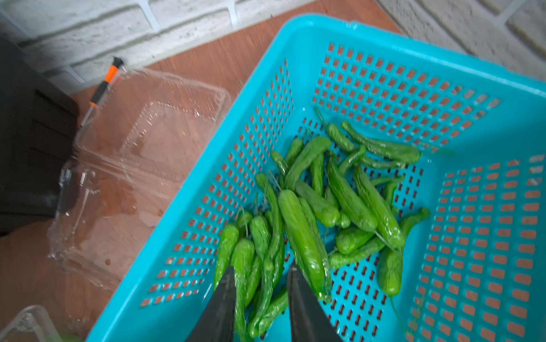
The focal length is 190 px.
* **range to the teal basket located at [384, 44] from gripper tips:** 8in
* **the empty container located at [147, 133] left or right of hand:** left
* **the empty container located at [147, 133] offset from fingertips along pointing direction:** 9in
